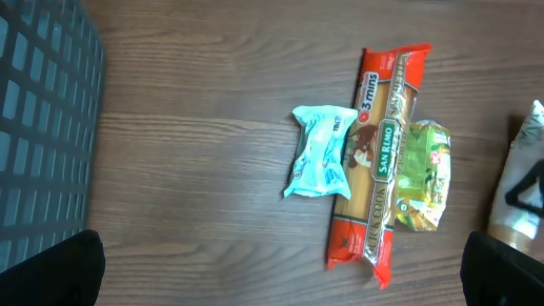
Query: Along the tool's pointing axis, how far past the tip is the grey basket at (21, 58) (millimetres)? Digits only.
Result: 180
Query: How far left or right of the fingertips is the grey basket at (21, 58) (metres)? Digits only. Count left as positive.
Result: 0.193
